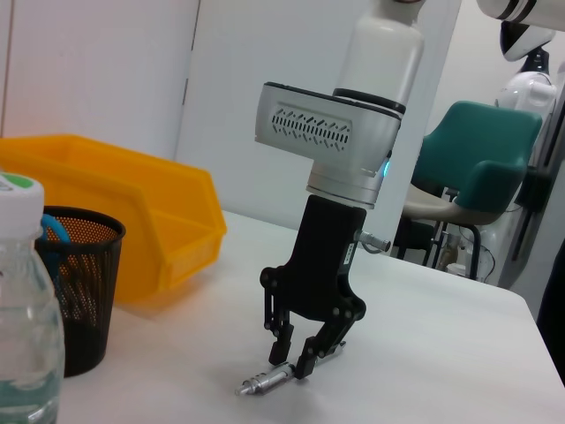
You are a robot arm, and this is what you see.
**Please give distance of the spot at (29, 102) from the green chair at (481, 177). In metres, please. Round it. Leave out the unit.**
1.09

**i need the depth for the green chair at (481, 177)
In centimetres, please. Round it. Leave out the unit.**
134

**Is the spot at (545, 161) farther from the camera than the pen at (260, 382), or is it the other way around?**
spot at (545, 161)

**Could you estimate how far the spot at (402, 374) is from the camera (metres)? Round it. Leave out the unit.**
0.50

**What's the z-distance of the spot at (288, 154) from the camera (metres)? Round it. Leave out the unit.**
0.90

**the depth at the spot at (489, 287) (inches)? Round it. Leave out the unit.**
32

